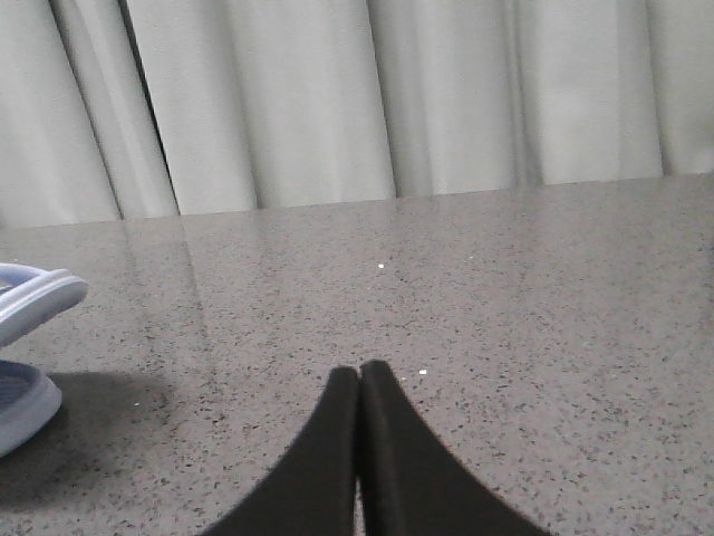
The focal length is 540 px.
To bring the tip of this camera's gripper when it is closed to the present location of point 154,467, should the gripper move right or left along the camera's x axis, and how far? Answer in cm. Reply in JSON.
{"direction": "left", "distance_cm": 9.4}

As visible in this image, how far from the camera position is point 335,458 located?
3.08 inches

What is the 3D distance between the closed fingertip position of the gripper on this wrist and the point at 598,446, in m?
0.159

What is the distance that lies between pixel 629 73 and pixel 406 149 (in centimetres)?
24.3

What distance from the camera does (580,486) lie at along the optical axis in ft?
0.700

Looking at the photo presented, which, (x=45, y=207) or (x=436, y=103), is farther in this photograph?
(x=45, y=207)

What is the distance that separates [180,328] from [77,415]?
0.094 meters

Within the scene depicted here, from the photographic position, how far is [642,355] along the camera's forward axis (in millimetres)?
289

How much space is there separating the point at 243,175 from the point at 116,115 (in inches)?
6.20

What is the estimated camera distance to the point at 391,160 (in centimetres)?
63.2

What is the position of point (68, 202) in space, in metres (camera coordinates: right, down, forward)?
(-0.357, -0.065, 0.672)

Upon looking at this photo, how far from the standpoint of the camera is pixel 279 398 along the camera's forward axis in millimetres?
288

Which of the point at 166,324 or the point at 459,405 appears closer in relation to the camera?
the point at 459,405

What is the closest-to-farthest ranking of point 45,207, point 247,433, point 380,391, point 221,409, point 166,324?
1. point 380,391
2. point 247,433
3. point 221,409
4. point 166,324
5. point 45,207

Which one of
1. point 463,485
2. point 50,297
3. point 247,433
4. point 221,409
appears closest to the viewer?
point 463,485

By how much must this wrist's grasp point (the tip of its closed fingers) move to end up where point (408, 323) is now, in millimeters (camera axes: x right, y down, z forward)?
(30, 11, 231)

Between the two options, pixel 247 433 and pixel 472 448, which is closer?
pixel 472 448

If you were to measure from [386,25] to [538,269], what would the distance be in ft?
1.085

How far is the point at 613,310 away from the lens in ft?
1.102

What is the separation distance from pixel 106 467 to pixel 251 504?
0.725 feet

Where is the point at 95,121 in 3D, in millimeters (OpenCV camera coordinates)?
(-311, -158, 643)

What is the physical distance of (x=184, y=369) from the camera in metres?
0.326

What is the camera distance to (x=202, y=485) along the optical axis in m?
0.235

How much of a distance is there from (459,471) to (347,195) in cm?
57.1

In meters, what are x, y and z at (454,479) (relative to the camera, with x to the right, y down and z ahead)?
(0.012, 0.029, 0.072)

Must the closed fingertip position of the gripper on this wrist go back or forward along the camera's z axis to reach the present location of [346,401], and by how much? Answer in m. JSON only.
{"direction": "back", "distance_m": 0.022}

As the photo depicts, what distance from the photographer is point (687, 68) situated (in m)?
0.577
